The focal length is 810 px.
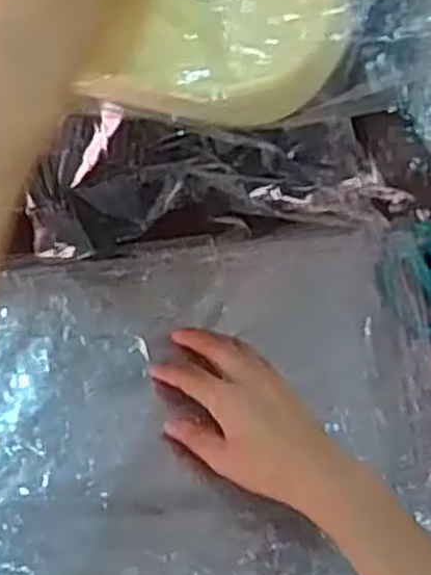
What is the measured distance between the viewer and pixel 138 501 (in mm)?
581

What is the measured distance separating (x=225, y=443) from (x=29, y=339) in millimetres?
177

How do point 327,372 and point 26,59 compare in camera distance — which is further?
point 327,372

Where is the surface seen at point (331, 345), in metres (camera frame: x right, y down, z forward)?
(0.087, 0.045, 0.633)

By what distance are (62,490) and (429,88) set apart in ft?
1.300

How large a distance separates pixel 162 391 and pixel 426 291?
8.65 inches

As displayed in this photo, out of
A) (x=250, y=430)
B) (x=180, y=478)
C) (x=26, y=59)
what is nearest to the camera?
(x=26, y=59)

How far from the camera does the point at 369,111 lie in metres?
0.611

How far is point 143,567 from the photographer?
1.848 feet

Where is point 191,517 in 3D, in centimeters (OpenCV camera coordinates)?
(-1.7, 16.7, 58.1)

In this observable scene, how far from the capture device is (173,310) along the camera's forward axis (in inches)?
24.83

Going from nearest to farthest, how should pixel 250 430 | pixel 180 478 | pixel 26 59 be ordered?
pixel 26 59 < pixel 250 430 < pixel 180 478

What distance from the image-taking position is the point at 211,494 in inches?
23.15

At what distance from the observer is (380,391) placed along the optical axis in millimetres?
625

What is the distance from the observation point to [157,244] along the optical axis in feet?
2.106

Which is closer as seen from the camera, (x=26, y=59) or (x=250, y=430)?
(x=26, y=59)

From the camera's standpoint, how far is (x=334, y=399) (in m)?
0.622

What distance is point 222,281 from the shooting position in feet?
2.082

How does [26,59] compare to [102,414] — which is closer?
[26,59]

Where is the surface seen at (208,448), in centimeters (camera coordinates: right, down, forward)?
(-0.5, 11.1, 55.2)

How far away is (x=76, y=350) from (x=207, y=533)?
0.169m

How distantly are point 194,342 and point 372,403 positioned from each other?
0.461 ft

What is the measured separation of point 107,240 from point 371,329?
0.696 feet
